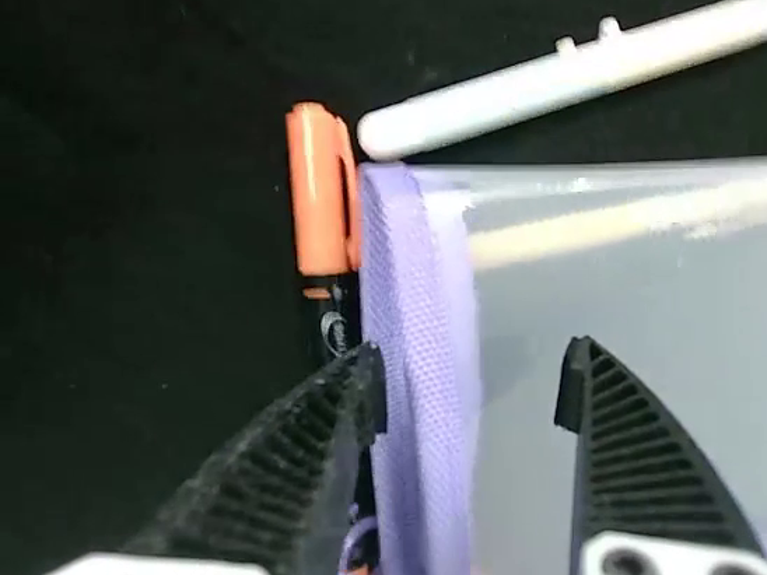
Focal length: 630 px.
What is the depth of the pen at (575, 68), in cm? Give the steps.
True size ≈ 2.0 cm
Opposite edges: (566, 39), (586, 100)
Size in pixels = sqrt((586 - 566)^2 + (100 - 39)^2) = 64 px
Depth = focal length * true size / size in pixels = 630 * 2.0 / 64 = 19.7 cm
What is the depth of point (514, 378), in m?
0.184
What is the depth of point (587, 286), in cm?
18.9
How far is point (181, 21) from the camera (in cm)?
16.4
